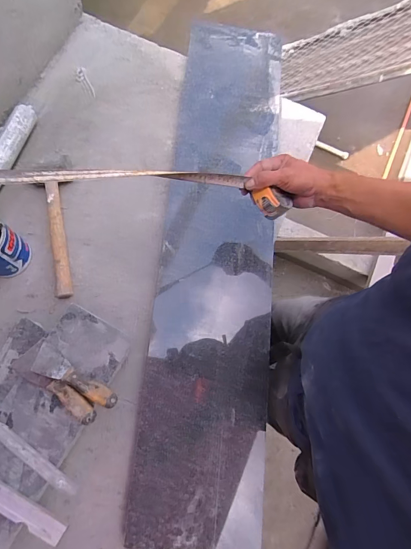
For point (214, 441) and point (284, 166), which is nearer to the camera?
point (284, 166)

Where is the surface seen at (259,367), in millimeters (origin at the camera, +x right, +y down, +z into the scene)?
(118, 203, 694)

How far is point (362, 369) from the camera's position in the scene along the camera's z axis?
295mm

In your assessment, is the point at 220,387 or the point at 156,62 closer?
the point at 220,387

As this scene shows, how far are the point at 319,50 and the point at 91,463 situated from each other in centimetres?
197.7

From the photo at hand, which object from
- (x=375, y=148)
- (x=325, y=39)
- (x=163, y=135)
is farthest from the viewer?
(x=375, y=148)

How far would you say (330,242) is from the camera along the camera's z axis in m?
1.221

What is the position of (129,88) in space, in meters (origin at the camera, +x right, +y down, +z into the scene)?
(-0.208, -0.504, 0.895)

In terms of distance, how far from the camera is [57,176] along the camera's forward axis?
0.342 m

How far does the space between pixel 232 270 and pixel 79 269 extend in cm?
35.4

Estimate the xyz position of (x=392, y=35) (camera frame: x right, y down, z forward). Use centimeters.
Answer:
(78.8, -100.4, 141.3)

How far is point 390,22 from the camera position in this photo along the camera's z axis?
57.06 inches

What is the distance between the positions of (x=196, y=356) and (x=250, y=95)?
27.95 inches

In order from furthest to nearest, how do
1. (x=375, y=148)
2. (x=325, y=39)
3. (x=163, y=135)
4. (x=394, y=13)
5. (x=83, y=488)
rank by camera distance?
(x=375, y=148)
(x=325, y=39)
(x=394, y=13)
(x=163, y=135)
(x=83, y=488)

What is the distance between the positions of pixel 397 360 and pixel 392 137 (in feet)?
6.850

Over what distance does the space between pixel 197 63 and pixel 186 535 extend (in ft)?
3.670

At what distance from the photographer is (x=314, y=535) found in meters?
1.272

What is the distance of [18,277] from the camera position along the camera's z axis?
2.379ft

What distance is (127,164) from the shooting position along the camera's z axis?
837 mm

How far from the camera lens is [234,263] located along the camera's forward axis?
75.5 cm

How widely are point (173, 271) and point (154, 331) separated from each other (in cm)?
14.2

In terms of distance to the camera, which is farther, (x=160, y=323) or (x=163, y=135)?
(x=163, y=135)

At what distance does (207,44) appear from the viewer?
0.935 m
